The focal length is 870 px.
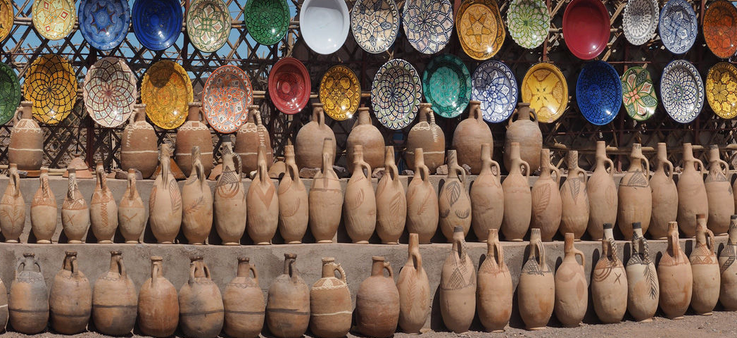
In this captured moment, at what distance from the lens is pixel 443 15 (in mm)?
8360

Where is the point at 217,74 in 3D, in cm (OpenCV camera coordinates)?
(-139, -87, 793)

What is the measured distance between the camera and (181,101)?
26.3ft

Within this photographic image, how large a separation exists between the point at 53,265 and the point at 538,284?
3.37 metres

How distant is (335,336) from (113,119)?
11.2 ft

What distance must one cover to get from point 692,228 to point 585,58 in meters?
2.26

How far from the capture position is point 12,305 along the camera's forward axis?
18.5 feet

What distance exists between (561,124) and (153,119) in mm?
4044

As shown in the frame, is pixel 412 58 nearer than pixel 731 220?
No

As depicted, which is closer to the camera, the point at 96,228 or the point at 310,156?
the point at 96,228

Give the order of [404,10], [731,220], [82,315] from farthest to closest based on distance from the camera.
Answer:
[404,10]
[731,220]
[82,315]

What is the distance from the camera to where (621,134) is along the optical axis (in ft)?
30.0

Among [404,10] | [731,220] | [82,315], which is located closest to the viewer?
[82,315]

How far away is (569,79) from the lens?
9.07 metres

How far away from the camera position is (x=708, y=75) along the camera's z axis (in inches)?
364

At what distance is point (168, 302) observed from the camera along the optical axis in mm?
5600

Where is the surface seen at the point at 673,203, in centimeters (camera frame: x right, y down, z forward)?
(239, 27, 700)

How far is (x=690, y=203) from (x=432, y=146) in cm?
209

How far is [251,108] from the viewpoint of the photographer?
7527mm

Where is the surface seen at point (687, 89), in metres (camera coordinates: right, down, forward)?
(3.27, -0.82, 9.14)

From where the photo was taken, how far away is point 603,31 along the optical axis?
8829mm

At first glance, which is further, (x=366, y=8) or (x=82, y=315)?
(x=366, y=8)

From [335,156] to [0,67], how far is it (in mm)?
3209
